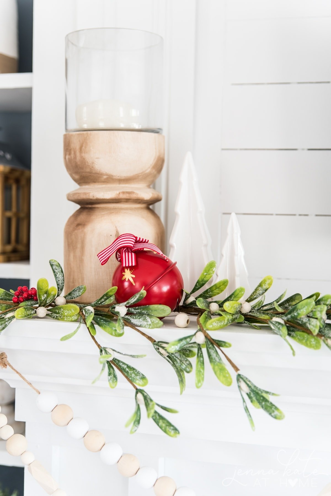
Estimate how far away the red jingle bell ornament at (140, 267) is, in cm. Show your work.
Edges: (100, 264), (176, 264)
Actual size ≈ 9.3 cm
Apparent size = 176 − 100 = 76 px
Focal length ≈ 420 px
Depth = focal length × actual size ÷ apparent size = 420 × 9.3 ÷ 76 = 51.4 cm
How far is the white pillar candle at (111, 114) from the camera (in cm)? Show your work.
Edges: (75, 114), (139, 114)
Actual size ≈ 9.3 cm
Apparent size = 139 − 75 = 64 px
Depth = focal length × actual size ÷ apparent size = 420 × 9.3 ÷ 64 = 61.0 cm
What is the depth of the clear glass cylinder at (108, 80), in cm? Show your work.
Edges: (113, 28), (113, 129)
Actual size ≈ 15.9 cm
Apparent size = 129 − 28 = 101 px
Depth = focal length × actual size ÷ apparent size = 420 × 15.9 ÷ 101 = 66.1 cm
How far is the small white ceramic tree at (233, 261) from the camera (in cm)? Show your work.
Edges: (231, 213), (245, 299)
Actual size ≈ 12.3 cm
Apparent size = √((245 − 231)² + (299 − 213)²) = 87 px
Depth = focal length × actual size ÷ apparent size = 420 × 12.3 ÷ 87 = 59.4 cm
